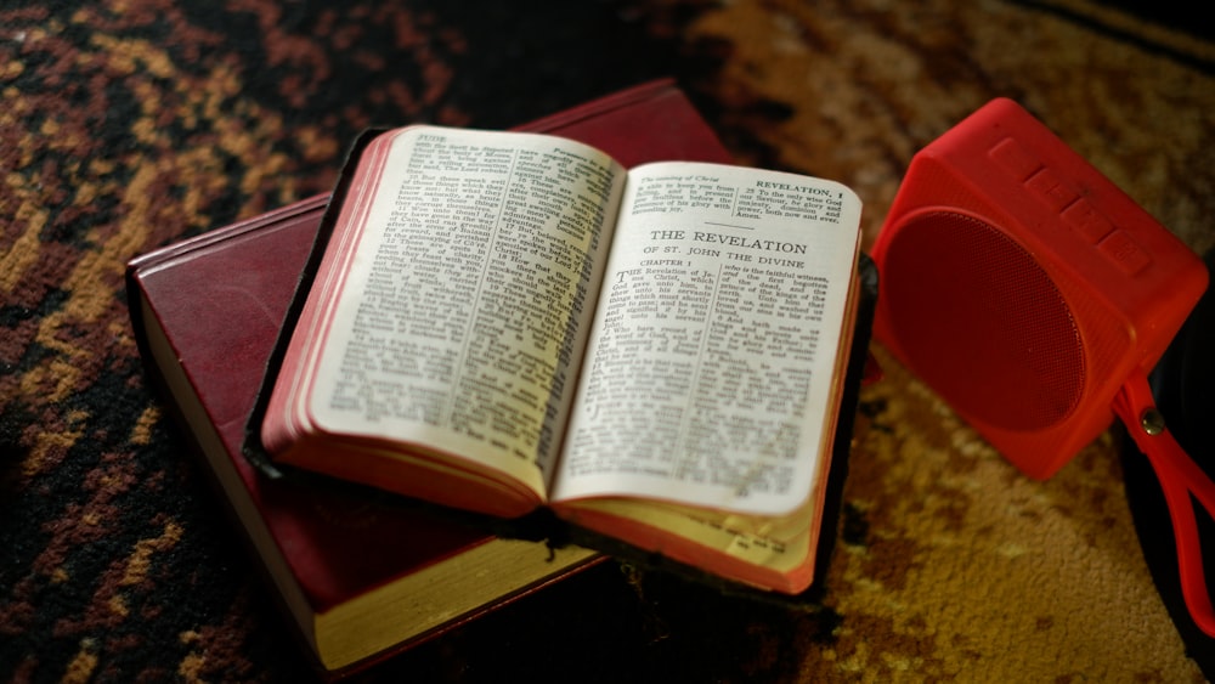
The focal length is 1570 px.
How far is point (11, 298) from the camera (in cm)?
55.2
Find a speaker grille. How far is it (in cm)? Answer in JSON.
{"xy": [982, 322], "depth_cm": 51.7}
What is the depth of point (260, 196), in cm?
60.0
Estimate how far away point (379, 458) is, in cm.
43.7
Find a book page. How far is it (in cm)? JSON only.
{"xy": [468, 298], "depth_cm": 45.2}
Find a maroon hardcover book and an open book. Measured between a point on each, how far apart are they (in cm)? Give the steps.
Maroon hardcover book: at (346, 532), depth ~ 45.3 cm
Open book: at (581, 345), depth ~ 46.1 cm
Difference in the image plane ~ 8.6 cm
Depth difference = 46.1 - 45.3 = 0.8 cm
Total distance = sqrt(difference in the image plane**2 + depth difference**2) = sqrt(8.6**2 + 0.8**2) = 8.6 cm
